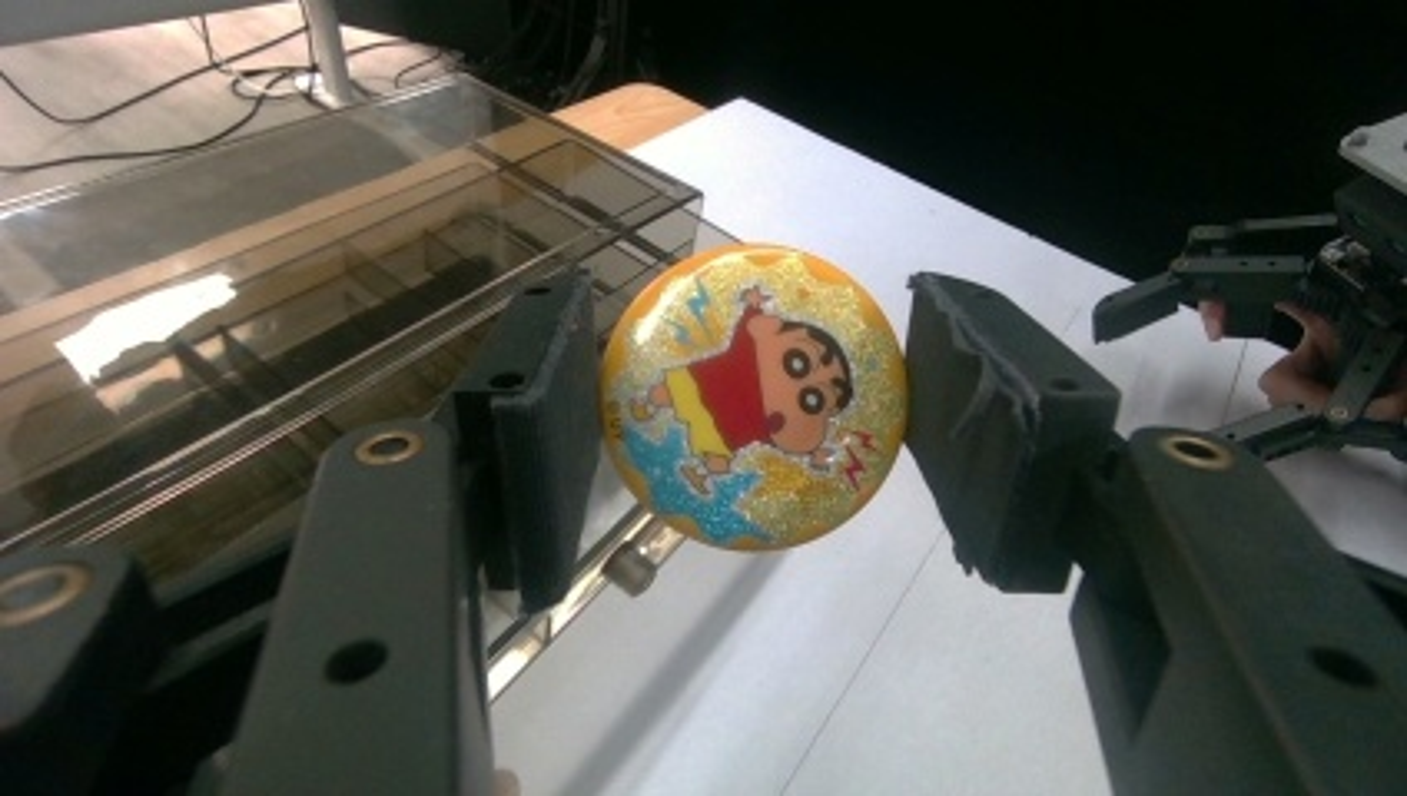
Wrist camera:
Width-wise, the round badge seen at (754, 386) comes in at 4.0 cm.
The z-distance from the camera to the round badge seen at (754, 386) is 9.3 cm.
